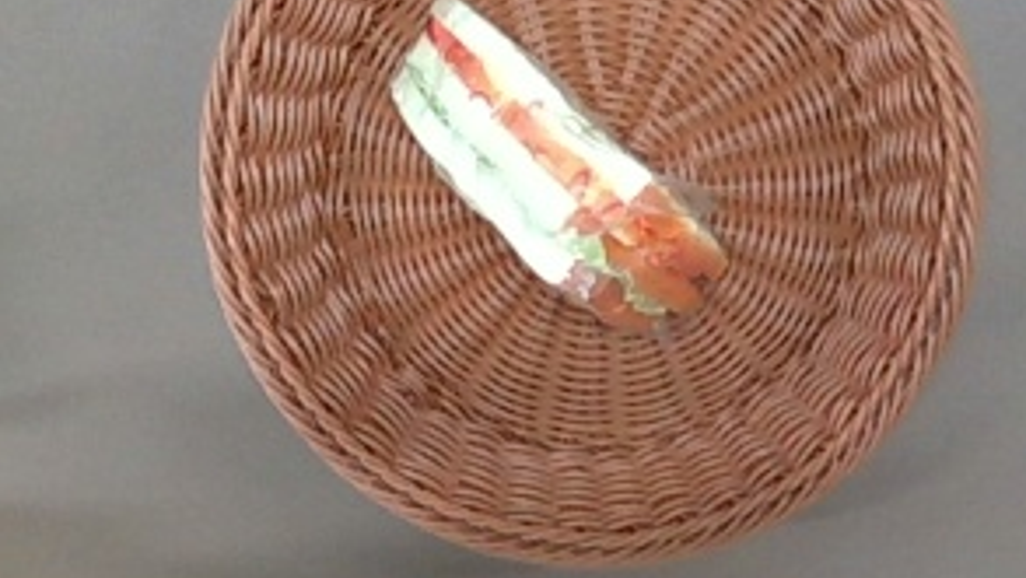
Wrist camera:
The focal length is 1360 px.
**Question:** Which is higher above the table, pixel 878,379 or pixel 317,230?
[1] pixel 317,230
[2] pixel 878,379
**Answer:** 2

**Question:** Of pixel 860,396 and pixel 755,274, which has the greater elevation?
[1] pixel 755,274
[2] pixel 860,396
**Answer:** 2

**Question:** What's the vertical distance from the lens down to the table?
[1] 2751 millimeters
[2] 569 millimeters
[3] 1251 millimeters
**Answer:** 2

